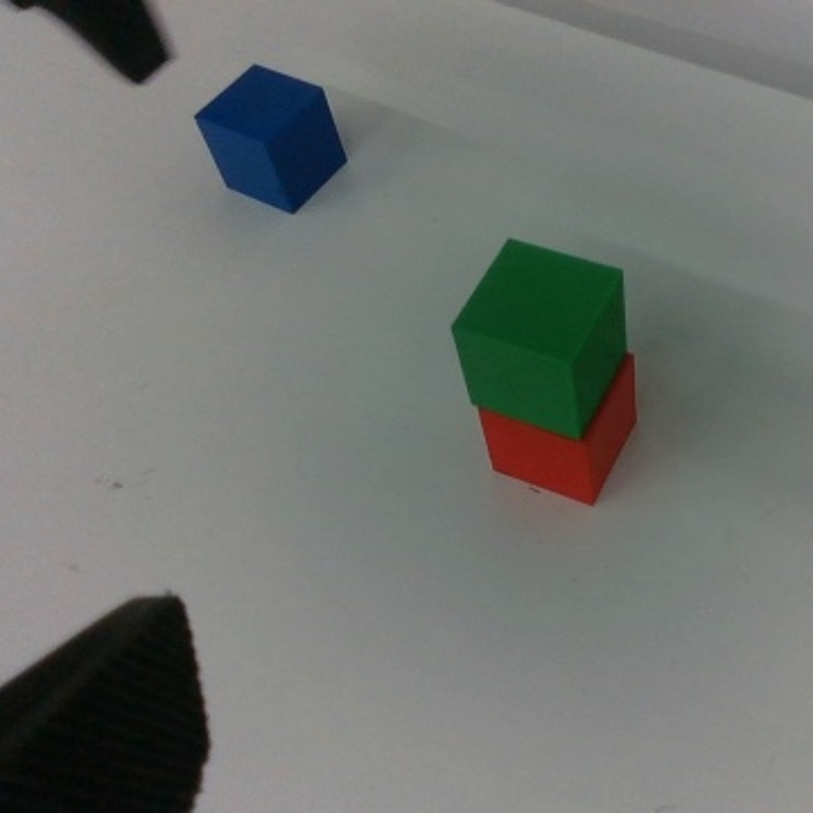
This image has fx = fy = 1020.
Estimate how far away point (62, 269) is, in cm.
54.2
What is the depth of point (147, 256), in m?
0.543
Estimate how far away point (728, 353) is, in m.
0.484
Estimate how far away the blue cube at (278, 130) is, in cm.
57.1
